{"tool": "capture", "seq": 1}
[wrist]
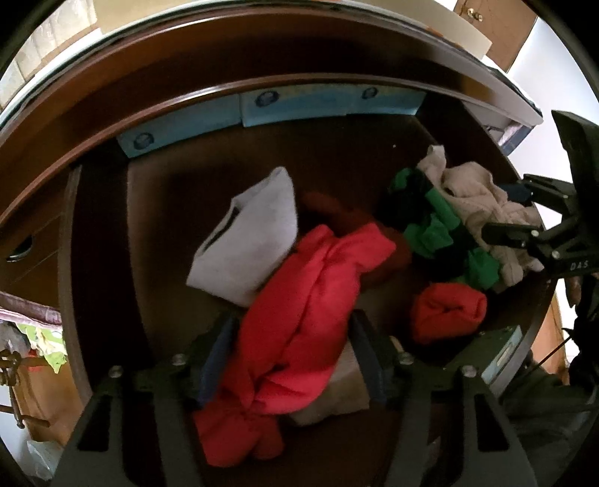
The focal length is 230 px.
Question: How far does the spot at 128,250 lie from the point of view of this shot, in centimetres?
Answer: 15.6

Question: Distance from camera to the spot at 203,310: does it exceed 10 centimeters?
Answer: yes

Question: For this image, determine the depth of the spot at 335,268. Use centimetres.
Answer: 10.4

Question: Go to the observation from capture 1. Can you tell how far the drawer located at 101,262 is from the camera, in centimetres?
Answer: 10.8

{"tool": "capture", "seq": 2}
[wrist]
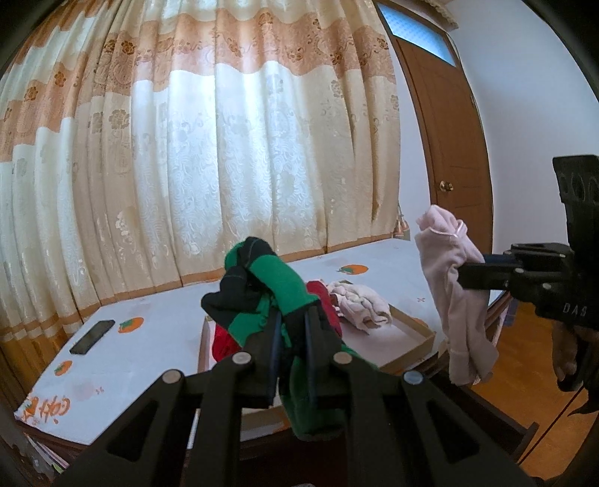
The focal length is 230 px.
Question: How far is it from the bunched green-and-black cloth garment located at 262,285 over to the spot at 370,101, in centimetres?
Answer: 89.8

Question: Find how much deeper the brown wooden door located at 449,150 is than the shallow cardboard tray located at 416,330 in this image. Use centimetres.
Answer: 67.9

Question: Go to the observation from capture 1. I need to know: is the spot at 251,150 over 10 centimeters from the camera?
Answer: yes

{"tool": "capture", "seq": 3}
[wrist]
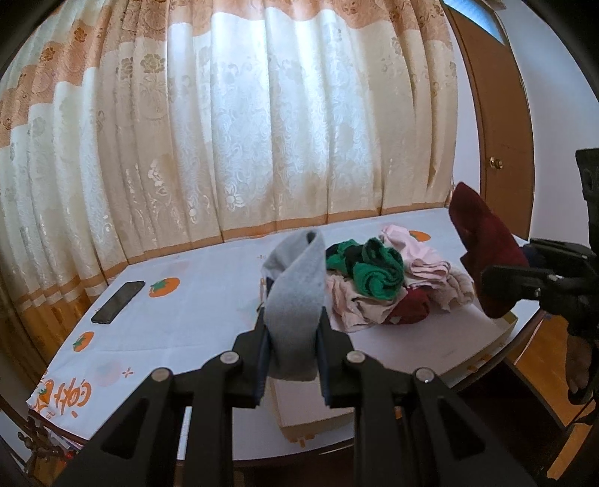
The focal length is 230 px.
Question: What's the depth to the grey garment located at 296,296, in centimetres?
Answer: 9.7

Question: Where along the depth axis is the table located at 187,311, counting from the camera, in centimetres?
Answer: 35.4

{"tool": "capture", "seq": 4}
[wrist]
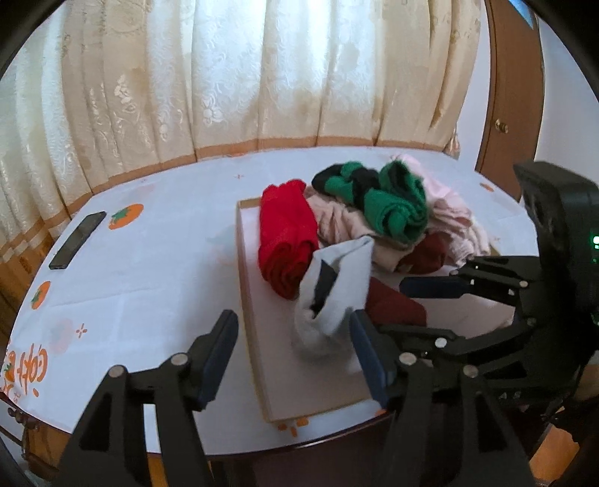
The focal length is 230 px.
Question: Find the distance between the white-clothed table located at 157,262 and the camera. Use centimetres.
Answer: 24.6

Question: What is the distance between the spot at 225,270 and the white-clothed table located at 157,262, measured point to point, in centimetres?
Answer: 9.5

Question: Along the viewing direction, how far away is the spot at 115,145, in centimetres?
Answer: 39.0

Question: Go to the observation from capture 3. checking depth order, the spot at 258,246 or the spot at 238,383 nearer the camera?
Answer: spot at 238,383

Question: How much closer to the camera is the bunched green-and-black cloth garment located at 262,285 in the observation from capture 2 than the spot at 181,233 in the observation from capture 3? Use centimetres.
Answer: 47.8

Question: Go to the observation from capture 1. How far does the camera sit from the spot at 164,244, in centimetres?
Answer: 16.4

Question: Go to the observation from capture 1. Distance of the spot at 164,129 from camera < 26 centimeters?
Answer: yes

